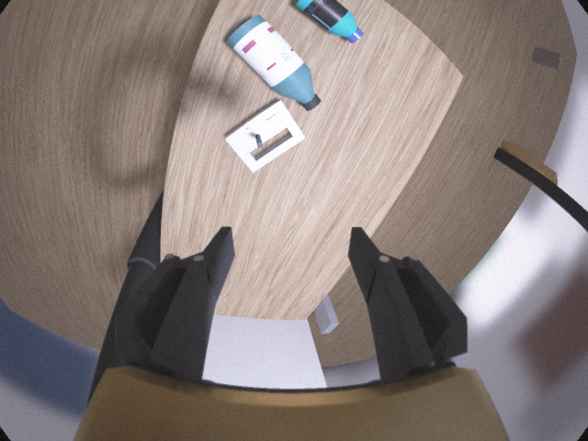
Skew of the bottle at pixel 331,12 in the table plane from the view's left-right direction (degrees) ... 37
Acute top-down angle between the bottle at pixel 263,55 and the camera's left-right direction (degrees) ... 50
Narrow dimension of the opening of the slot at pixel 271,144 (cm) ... 2.0
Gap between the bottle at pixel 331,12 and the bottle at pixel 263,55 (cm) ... 5.6
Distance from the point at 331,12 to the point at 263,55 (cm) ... 12.8
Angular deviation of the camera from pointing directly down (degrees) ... 39
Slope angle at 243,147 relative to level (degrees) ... 0
